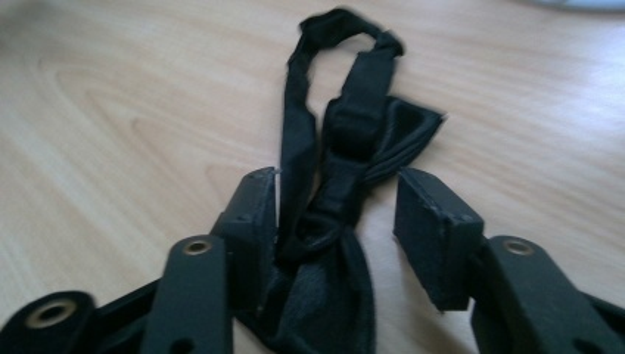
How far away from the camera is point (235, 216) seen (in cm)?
7.2

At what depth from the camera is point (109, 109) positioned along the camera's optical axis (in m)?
0.17

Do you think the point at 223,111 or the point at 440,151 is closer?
the point at 440,151

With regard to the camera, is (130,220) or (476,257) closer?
(476,257)

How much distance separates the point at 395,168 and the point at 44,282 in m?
0.14

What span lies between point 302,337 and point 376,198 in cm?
4.8

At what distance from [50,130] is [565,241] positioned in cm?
23.5

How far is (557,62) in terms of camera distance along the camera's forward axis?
136mm

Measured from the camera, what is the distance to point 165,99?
6.62 inches

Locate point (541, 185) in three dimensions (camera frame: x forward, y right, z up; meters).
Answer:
(0.109, 0.079, -0.003)

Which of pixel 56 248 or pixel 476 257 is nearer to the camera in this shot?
pixel 476 257

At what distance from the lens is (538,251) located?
0.06 m

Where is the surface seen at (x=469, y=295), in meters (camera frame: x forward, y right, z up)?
(0.070, 0.035, -0.026)

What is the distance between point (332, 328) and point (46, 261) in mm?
120

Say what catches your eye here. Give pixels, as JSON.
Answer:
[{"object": "tie", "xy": [332, 221]}]

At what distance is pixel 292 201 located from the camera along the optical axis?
100 mm

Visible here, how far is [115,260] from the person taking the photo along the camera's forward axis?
0.399ft

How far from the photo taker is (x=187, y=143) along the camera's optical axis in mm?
148
